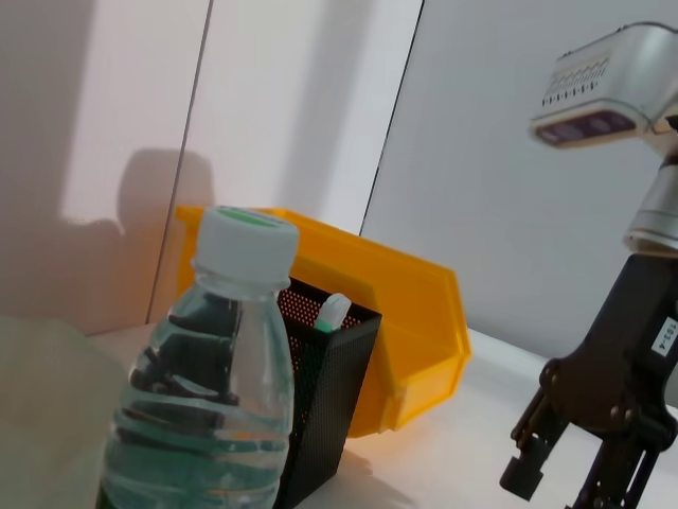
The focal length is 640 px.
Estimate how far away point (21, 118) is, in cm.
39.7
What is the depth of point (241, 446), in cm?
20.4
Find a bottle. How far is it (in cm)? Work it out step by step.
Position in the image: (201, 428)
Opposite edges: (140, 353), (292, 374)
Span in the image = √((292 − 140)² + (374 − 353)²) = 153 px
True span ≈ 5.0 cm
Depth = focal length × true span ÷ span in the image = 640 × 5.0 ÷ 153 = 20.9 cm
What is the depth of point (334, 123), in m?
0.733
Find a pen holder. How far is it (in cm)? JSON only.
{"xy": [331, 361], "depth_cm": 33.9}
